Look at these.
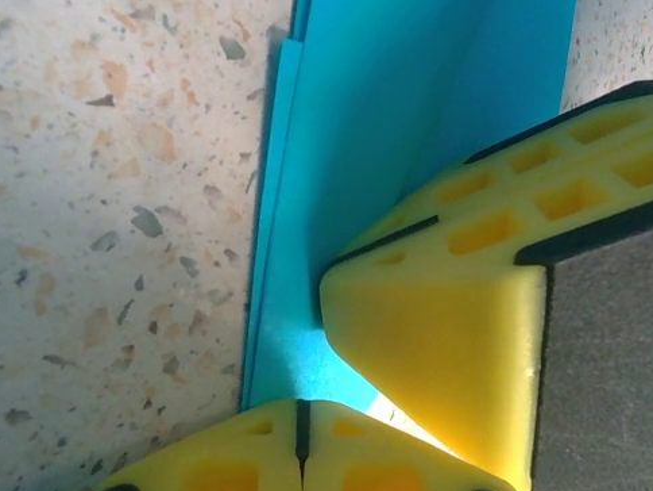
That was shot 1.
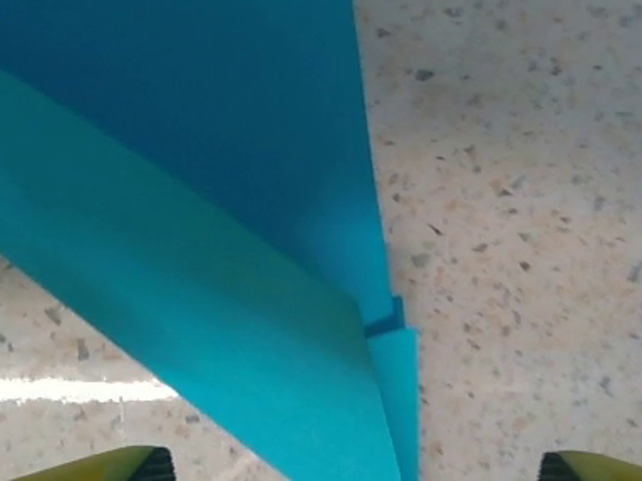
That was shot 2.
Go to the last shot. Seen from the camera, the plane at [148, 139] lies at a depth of 10.3 centimeters.
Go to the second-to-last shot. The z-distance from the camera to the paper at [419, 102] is 10.1 centimeters.
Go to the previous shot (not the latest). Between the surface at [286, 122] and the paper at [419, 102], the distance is 3.3 centimeters.
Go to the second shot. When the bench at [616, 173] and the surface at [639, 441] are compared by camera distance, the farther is the surface at [639, 441].
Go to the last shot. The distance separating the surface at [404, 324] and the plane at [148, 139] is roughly 6.3 centimeters.
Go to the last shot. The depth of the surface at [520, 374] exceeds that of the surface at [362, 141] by 4.1 centimeters.
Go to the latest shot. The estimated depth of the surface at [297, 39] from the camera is 10.9 centimeters.
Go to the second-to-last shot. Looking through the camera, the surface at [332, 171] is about 8.8 centimeters away.
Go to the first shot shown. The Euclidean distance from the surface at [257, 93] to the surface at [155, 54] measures 1.6 centimeters.
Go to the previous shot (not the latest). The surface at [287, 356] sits 9.0 centimeters from the camera.
